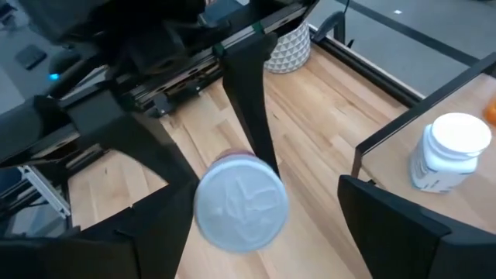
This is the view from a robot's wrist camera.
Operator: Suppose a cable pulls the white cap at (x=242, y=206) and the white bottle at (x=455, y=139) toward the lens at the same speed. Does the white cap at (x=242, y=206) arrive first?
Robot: yes
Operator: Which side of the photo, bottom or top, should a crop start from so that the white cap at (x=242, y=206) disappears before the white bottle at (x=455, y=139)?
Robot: bottom
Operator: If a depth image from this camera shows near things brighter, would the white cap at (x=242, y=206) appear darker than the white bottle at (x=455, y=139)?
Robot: no
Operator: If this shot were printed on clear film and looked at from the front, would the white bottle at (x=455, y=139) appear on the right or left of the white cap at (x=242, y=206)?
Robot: right
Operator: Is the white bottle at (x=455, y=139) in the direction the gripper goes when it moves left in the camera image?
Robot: no
